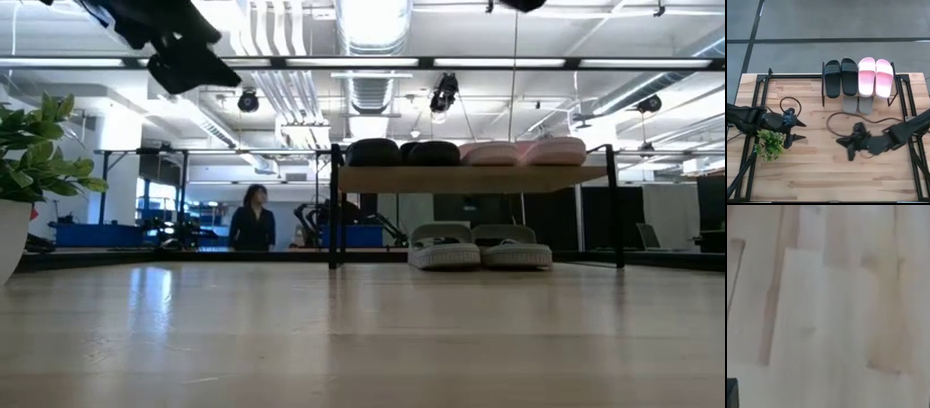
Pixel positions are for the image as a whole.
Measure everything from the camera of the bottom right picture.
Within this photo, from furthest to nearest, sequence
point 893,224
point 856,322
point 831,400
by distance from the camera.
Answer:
point 893,224, point 856,322, point 831,400

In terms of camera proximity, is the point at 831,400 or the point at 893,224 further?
the point at 893,224

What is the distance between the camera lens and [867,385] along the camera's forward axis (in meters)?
0.340

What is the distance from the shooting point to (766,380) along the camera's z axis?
0.319 meters

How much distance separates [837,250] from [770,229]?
8.4cm

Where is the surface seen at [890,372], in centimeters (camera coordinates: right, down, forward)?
(5.7, 6.2, 35.4)

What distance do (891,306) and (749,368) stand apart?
169 mm

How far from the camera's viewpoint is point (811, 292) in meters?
0.396

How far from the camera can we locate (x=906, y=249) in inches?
18.91

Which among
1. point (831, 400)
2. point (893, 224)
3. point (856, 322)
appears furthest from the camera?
point (893, 224)

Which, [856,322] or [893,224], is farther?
[893,224]

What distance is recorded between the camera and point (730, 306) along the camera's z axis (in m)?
0.362

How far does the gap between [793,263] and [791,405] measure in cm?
17.1

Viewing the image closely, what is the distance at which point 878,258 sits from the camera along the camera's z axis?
0.458 meters

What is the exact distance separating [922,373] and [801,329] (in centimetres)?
12.2

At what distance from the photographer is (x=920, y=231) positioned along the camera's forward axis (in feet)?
1.691

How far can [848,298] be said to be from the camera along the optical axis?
0.403 meters

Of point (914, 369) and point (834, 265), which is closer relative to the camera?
point (914, 369)

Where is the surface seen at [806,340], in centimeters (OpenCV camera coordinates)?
(-2.2, 3.2, 35.6)

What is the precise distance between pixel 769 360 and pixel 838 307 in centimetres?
9.9

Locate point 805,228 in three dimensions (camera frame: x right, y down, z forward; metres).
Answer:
(-0.030, -0.095, 0.466)

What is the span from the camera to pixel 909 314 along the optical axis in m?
0.408

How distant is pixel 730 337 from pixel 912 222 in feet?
1.009
